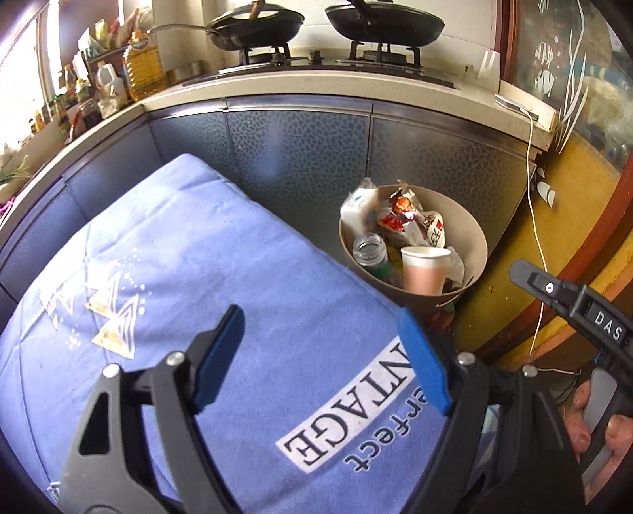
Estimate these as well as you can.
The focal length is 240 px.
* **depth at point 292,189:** 25.2 inches.
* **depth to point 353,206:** 12.3 inches.
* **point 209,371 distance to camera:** 2.8 inches.
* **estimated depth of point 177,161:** 14.5 inches.
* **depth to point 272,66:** 19.4 inches.
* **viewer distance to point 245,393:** 6.3 inches.
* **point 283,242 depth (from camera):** 9.4 inches.
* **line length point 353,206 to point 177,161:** 12.8 inches.
